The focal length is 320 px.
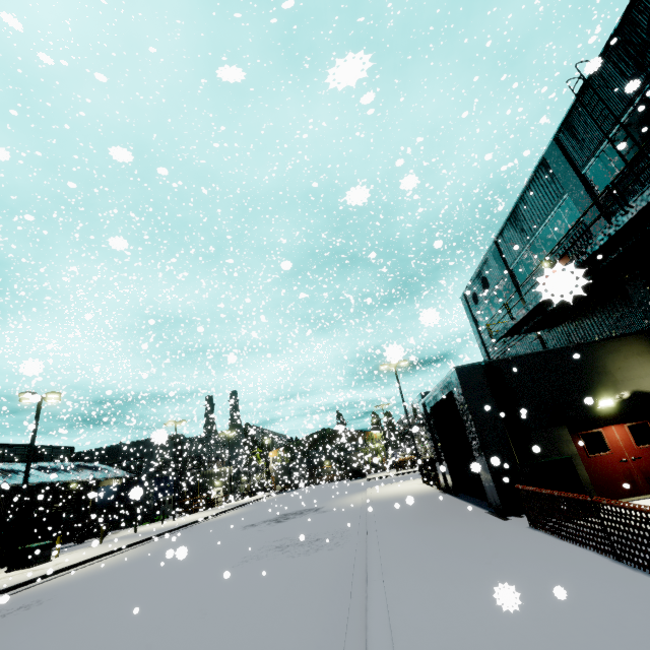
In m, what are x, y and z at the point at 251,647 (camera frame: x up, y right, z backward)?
(-5.57, -1.27, -5.61)

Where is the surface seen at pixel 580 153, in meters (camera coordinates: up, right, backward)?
(7.68, 11.46, -14.58)

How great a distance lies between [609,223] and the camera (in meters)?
10.1

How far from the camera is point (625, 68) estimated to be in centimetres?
1191

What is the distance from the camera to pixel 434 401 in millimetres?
17156

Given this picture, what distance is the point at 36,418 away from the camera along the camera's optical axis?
69.1 feet

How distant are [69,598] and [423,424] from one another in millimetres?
47891

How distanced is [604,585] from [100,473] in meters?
46.6

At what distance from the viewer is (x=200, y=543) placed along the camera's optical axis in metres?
17.6

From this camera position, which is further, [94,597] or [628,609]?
[94,597]

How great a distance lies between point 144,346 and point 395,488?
24.8 m

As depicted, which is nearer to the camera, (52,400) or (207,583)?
(207,583)

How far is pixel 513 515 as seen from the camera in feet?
33.3

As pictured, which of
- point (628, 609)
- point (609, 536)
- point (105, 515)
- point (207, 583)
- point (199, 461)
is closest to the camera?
point (628, 609)

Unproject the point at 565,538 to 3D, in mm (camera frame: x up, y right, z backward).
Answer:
(-4785, 5376, -7273)

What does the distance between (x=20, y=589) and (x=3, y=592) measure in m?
0.54

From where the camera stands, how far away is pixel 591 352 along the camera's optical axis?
11914 millimetres

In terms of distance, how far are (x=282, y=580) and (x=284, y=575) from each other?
45 centimetres

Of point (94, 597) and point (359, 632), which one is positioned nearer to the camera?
point (359, 632)

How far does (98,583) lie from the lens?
41.4ft

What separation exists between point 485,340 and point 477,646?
2694 cm

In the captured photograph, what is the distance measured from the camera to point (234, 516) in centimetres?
2925

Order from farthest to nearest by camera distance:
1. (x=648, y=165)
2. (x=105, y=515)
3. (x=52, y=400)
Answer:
1. (x=105, y=515)
2. (x=52, y=400)
3. (x=648, y=165)
